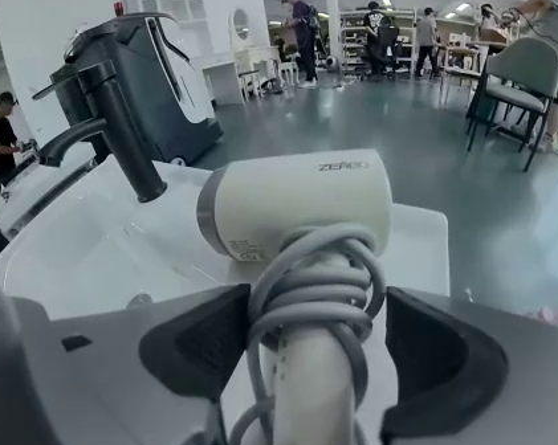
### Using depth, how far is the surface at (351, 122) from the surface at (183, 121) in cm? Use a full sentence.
Measured point to point, the surface at (351, 122) and the surface at (183, 121) are 125.1 cm apart.

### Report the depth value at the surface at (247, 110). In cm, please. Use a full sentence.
Judging by eye, the surface at (247, 110) is 216.0 cm from the camera.

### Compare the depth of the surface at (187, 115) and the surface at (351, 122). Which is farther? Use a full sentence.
Between the surface at (187, 115) and the surface at (351, 122), the more distant from the lens is the surface at (351, 122).

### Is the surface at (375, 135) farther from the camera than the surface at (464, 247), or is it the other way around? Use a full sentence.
Seen from the camera, of the surface at (375, 135) and the surface at (464, 247) the further one is the surface at (375, 135).

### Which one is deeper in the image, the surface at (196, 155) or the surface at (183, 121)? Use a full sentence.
Given the surface at (183, 121) and the surface at (196, 155), the farther one from the lens is the surface at (196, 155).

